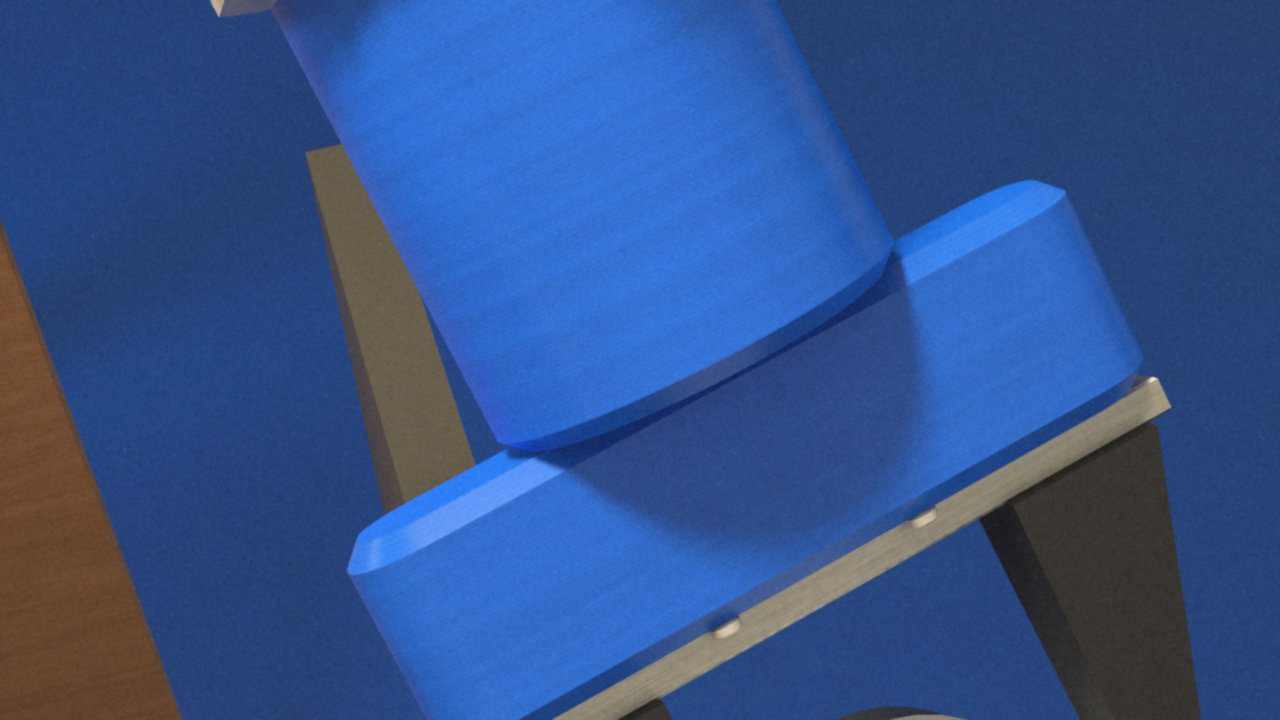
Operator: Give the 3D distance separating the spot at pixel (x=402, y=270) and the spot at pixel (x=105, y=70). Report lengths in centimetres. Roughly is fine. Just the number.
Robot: 204
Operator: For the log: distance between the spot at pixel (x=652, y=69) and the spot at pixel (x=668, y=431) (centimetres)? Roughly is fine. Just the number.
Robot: 5
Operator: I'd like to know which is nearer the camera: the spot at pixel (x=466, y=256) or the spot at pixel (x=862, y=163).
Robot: spot at pixel (x=466, y=256)
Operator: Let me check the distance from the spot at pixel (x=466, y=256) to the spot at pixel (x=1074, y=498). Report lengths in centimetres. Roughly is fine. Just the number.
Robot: 10
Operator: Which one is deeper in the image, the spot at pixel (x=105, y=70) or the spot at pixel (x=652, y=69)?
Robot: spot at pixel (x=105, y=70)
